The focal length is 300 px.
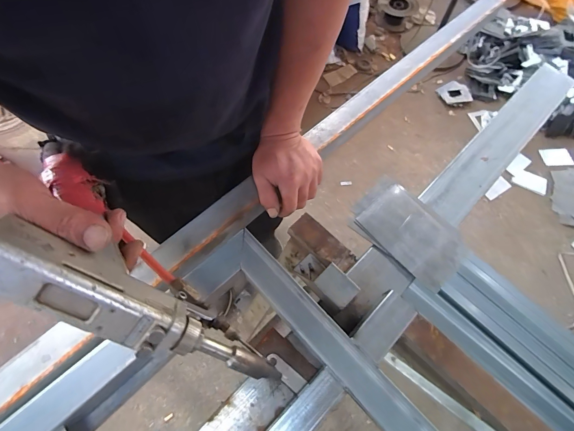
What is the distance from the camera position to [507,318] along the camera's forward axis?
3.662ft

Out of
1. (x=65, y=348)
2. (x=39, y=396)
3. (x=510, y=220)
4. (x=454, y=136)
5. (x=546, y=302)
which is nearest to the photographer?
(x=39, y=396)

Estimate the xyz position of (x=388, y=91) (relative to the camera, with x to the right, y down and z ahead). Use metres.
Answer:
(0.190, -0.231, 0.564)

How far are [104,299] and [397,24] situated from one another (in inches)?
94.21

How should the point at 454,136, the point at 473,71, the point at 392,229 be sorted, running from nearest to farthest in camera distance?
the point at 392,229 < the point at 454,136 < the point at 473,71

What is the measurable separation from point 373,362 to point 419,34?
6.824 feet

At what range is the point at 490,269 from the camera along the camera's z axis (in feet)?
4.076

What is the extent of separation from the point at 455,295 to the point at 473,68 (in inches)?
56.00

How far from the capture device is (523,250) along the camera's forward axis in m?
1.353

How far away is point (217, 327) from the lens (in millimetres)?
276

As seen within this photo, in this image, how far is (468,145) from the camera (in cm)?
56.7

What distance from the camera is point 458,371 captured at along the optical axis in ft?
1.533

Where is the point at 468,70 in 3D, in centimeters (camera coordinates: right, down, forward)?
(108.3, -86.6, 180.3)

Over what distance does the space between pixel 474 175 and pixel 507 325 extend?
86.9 centimetres

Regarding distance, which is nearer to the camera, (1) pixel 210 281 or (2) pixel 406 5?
(1) pixel 210 281

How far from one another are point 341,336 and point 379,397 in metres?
0.070

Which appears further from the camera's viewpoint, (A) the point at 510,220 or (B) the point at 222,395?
(A) the point at 510,220

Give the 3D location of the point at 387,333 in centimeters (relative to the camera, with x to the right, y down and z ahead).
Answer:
(11.7, 13.7, 35.2)

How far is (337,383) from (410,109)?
5.445 ft

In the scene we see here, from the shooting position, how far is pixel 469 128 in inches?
64.44

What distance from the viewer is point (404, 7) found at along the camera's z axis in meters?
1.927

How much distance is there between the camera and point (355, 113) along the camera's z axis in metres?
0.537

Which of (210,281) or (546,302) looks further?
(546,302)
